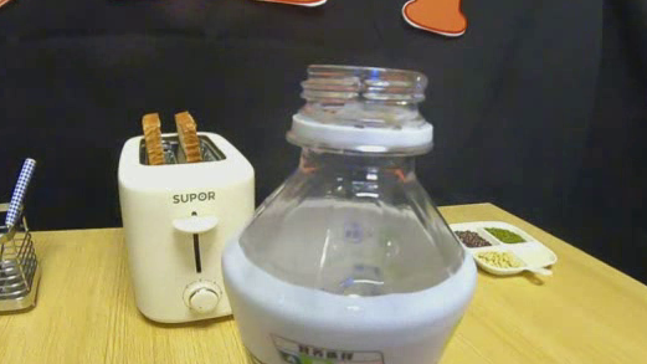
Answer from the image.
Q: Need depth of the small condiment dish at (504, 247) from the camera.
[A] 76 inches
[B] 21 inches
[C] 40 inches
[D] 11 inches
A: B
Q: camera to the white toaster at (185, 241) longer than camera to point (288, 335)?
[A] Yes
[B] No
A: A
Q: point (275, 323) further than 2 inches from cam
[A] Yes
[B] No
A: A
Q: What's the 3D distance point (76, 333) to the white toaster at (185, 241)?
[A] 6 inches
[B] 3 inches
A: A
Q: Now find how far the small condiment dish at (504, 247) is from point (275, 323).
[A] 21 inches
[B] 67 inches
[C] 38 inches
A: A
